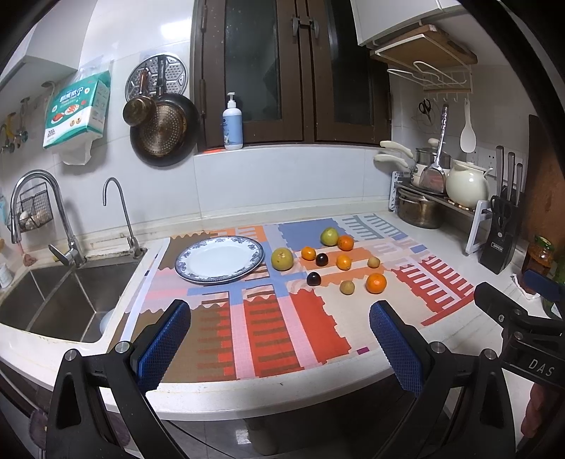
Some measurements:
Which side of the small orange at pixel column 375, row 284 is the large yellow fruit at pixel column 281, row 258 not on, right or left?
right
From the camera's view, a person staring at the small orange at pixel column 375, row 284 hears 'look at the large yellow fruit at pixel column 281, row 258'. Which way do they turn, left or right?
left
